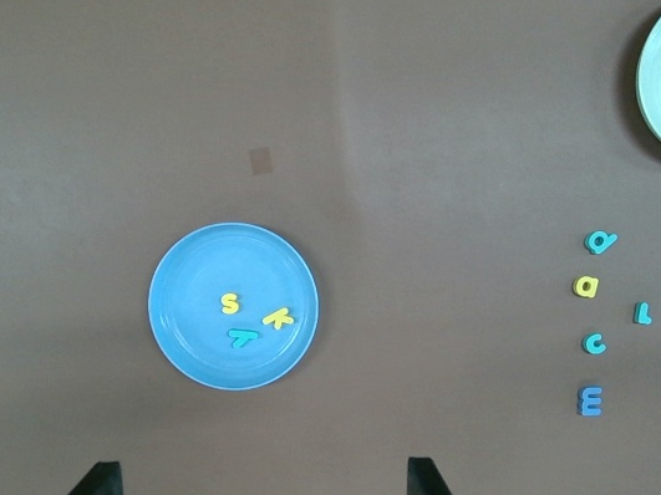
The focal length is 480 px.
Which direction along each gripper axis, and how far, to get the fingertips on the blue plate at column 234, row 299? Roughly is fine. Left by 3 inches, then up by 0 inches, then forward by 16 inches
